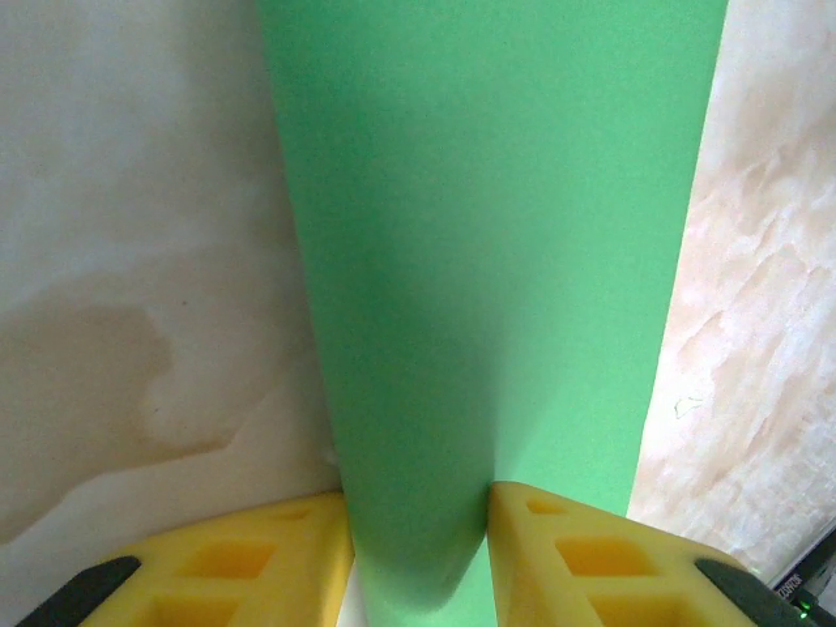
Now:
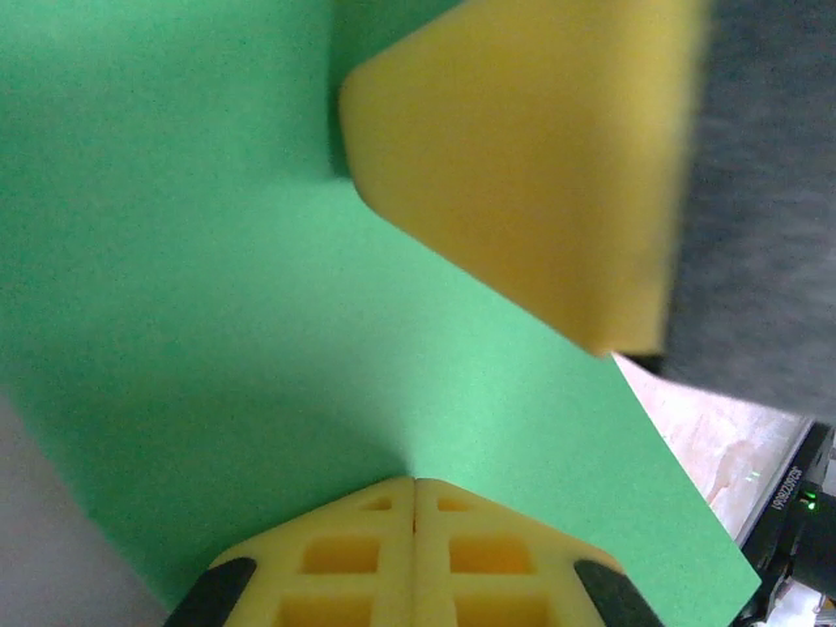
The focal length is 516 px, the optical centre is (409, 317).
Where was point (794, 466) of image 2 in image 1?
[796, 574]
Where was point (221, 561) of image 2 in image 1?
on the gripper
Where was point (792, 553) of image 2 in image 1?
out of view
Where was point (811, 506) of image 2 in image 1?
[803, 616]
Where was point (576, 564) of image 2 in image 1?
on the gripper
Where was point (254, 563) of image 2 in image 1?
on the gripper
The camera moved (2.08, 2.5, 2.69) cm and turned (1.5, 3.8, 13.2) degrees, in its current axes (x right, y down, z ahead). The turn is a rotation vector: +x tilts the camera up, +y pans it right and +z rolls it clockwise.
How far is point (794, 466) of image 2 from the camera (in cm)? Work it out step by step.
Same point in image 1: (796, 574)
Lens distortion: small
Without the rotation = (796, 574) rotated by (-1.5, -3.8, -13.2) degrees = (796, 490)
Shift in y = 490 − 466 = 24 px
Pixels from centre = 490 − 317 = 173 px
Depth = (focal length × move down − pixels from centre × move ahead) ÷ shift = (516 × 2.5 − 173 × 2.69) ÷ 24 = (1290 − 465.37) ÷ 24 = 824.63 ÷ 24 = 34.4 cm
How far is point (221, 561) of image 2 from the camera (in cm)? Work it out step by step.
Same point in image 1: it moves with the camera, so can't triangulate
Depth by eye ≈ 6.4 cm
